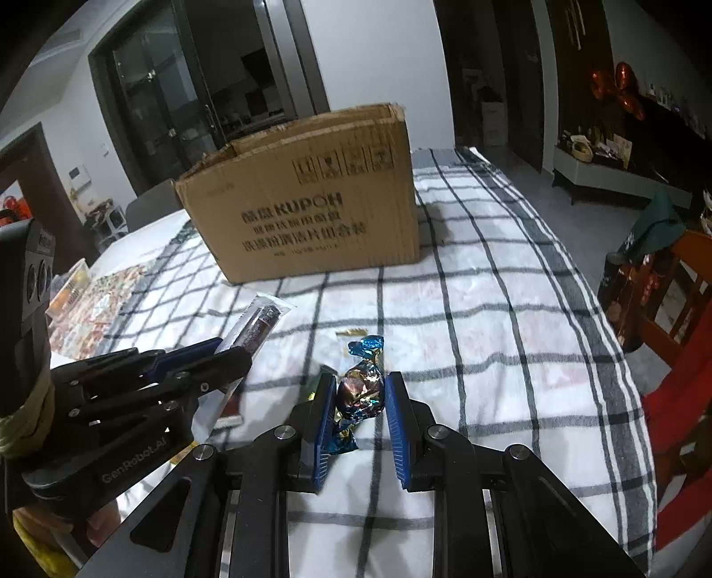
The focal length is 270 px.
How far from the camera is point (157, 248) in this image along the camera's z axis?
20.72 inches

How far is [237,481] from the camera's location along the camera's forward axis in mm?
62

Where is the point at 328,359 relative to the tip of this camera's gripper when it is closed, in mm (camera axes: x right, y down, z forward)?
(-27, 7, 92)

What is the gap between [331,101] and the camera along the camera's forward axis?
3.467 ft

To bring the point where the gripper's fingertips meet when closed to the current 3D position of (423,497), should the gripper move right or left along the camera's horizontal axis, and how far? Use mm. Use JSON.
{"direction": "right", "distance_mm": 37}

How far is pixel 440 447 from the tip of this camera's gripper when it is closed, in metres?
0.063

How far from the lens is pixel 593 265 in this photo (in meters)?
1.132

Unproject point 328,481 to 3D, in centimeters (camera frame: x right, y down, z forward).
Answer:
(-2.1, 11.5, 15.2)

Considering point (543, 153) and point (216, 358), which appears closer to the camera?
point (216, 358)

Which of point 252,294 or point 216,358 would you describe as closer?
point 216,358

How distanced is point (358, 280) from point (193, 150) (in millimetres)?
1805

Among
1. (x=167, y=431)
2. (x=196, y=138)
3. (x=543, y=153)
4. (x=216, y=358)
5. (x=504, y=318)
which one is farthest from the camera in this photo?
(x=543, y=153)

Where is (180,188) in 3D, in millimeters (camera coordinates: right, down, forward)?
(-182, -120, 216)

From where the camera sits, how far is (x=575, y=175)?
1390mm

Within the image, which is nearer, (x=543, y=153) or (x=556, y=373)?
(x=556, y=373)

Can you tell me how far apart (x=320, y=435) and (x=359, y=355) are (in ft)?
0.184

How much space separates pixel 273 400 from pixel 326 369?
0.050m

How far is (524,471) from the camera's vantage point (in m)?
0.056

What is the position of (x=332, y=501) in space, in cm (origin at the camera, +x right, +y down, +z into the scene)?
(-1.8, 12.4, 14.2)

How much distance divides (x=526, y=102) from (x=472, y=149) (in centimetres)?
257.1

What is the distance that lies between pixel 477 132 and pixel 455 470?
3.677 metres

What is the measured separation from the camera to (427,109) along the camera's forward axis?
1.045m

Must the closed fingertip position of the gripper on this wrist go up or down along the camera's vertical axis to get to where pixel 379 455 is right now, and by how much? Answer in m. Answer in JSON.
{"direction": "down", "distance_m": 0.060}

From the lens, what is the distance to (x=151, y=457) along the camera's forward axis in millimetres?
63

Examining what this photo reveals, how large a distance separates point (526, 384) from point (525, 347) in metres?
0.033

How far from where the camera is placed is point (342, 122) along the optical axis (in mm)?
288

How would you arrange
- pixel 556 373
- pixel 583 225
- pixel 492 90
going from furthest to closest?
pixel 492 90 → pixel 583 225 → pixel 556 373
